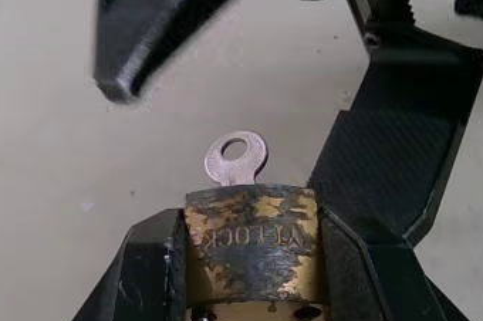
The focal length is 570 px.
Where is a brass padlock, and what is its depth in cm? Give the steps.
Location: (256, 262)
Opposite edges: (189, 231), (317, 229)
Size in the image = sqrt((317 - 189)**2 + (231 - 229)**2) = 128 px
True size ~ 2.1 cm
Depth = focal length * true size / size in the image = 570 * 2.1 / 128 = 9.4 cm
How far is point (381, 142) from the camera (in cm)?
12.3
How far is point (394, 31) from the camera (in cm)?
13.1
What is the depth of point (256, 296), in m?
0.086
